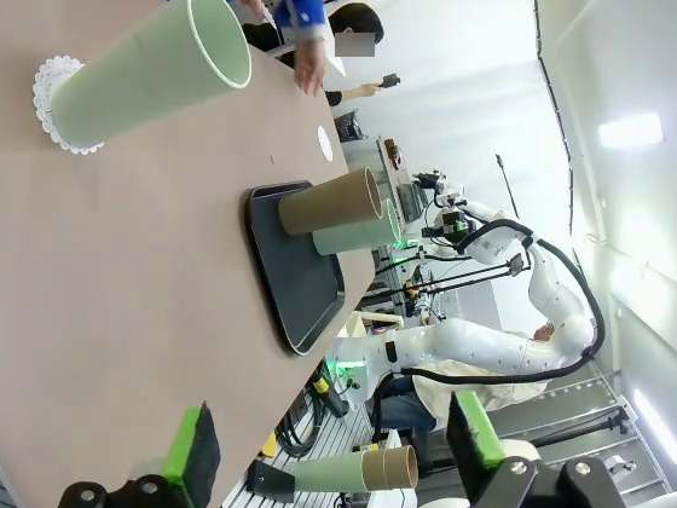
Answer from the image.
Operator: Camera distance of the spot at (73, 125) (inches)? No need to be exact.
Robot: 12 in from the camera.
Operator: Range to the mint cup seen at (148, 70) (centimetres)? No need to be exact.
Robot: That's 26 cm.
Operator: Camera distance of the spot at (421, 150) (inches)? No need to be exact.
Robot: It's about 130 in away.
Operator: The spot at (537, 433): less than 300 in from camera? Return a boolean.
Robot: true
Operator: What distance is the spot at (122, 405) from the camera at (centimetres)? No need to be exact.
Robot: That's 31 cm.
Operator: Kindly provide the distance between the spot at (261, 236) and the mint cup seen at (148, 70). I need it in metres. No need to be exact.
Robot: Close to 0.38 m.
